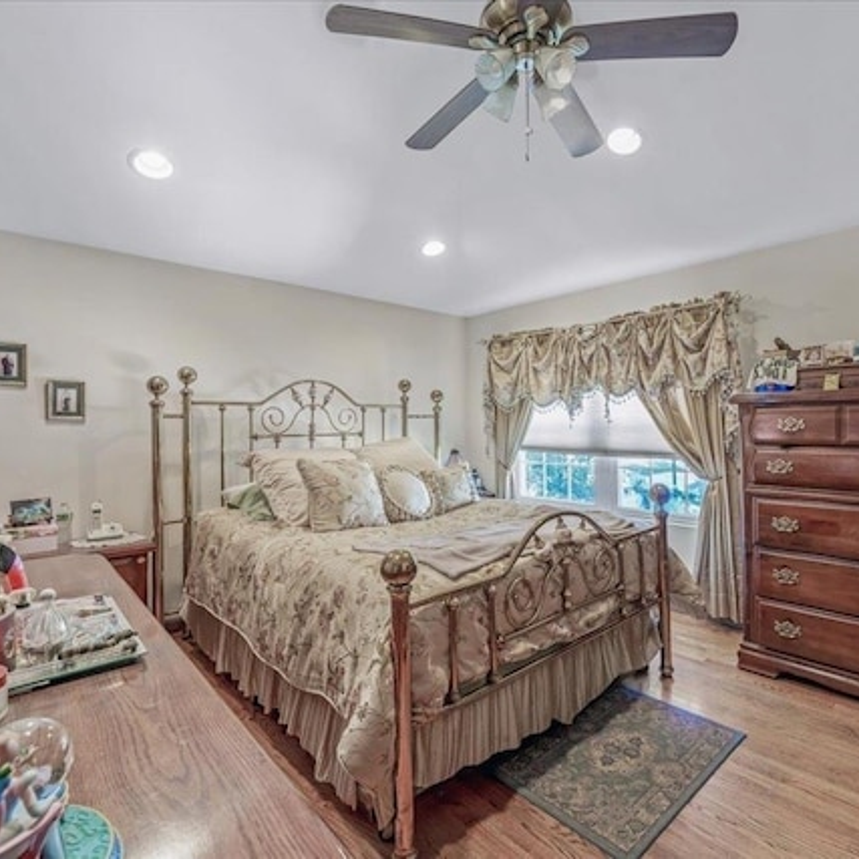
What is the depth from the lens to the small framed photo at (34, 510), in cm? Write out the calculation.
Edges: (8, 515), (53, 509)
Actual span across the line of sight ≈ 24.7 cm
Apparent span = √((53 − 8)² + (515 − 509)²) = 45 px
Focal length ≈ 510 px
Distance from the camera = focal length × actual span / apparent span = 510 × 24.7 / 45 = 279.9 cm
